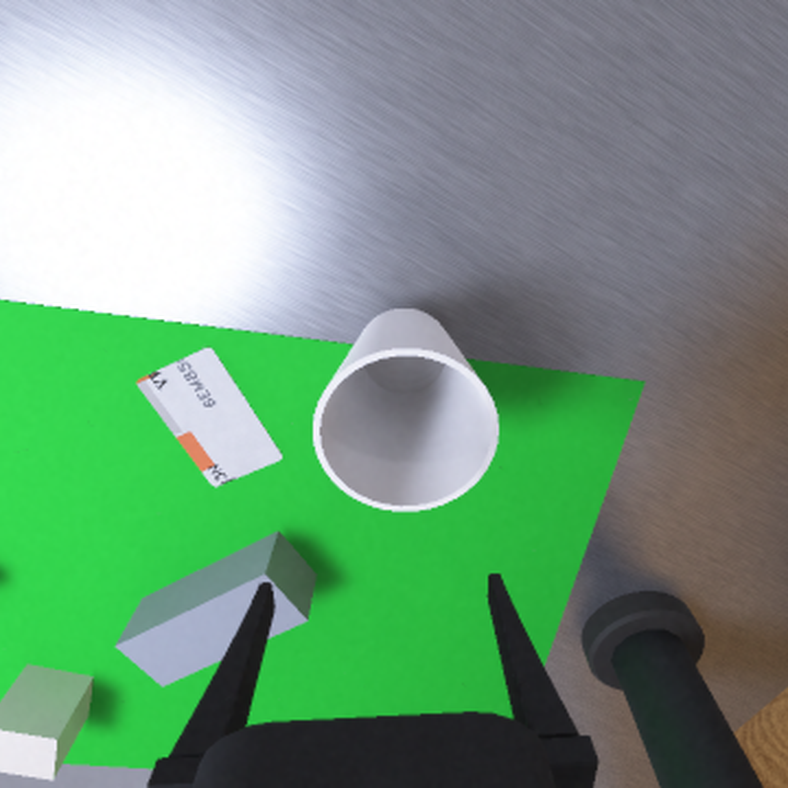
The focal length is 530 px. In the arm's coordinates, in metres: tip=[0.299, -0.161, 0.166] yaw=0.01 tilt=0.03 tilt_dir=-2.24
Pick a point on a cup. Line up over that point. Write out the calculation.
Cup: pixel (406, 416)
Going straight down, the gripper lands at: (390, 365)
Gap right in the image ≈ 0.009 m
Gap up in the image ≈ -0.022 m
Image right, in the arm's axes = (cos(yaw), sin(yaw)) = (cos(0.01), sin(0.01)) = (1.000, 0.010)
Image up, in the arm's axes = (-sin(yaw), cos(yaw)) = (-0.010, 1.000)
Move = gap right × image right + gap up × image up = 0.009 × (1.000, 0.010) + (-0.022) × (-0.010, 1.000) = (0.009, -0.022) m
Target = tip + move = (0.299, -0.161) + (0.009, -0.022) = (0.308, -0.183) m
Distance to move = √(0.009² + (-0.022)²) = 0.024 m
Already lined up (within 0.02 m)? 0.024 ≥ 0.02, so no
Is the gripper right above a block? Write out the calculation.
Block: pixel (215, 607)
Going straight down, the gripper lands at: (390, 365)
Gap right in the image ≈ -0.119 m
Gap up in the image ≈ -0.151 m
Image right, in the arm's axes = (cos(yaw), sin(yaw)) = (cos(0.01), sin(0.01)) = (1.000, 0.010)
Image up, in the arm's axes = (-sin(yaw), cos(yaw)) = (-0.010, 1.000)
Move = gap right × image right + gap up × image up = -0.119 × (1.000, 0.010) + (-0.151) × (-0.010, 1.000) = (-0.117, -0.152) m
Target = tip + move = (0.299, -0.161) + (-0.117, -0.152) = (0.182, -0.313) m
Distance to move = √((-0.117)² + (-0.152)²) = 0.192 m
Lined up (within 0.02 m)? 0.192 ≥ 0.02, so no
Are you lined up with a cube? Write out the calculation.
Cube: pixel (36, 723)
Going straight down, the gripper lands at: (390, 365)
Gap right in the image ≈ -0.267 m
Gap up in the image ≈ -0.259 m
Image right, in the arm's axes = (cos(yaw), sin(yaw)) = (cos(0.01), sin(0.01)) = (1.000, 0.010)
Image up, in the arm's axes = (-sin(yaw), cos(yaw)) = (-0.010, 1.000)
Move = gap right × image right + gap up × image up = -0.267 × (1.000, 0.010) + (-0.259) × (-0.010, 1.000) = (-0.264, -0.262) m
Target = tip + move = (0.299, -0.161) + (-0.264, -0.262) = (0.035, -0.423) m
Distance to move = √((-0.264)² + (-0.262)²) = 0.372 m
Lined up (within 0.02 m)? 0.372 ≥ 0.02, so no
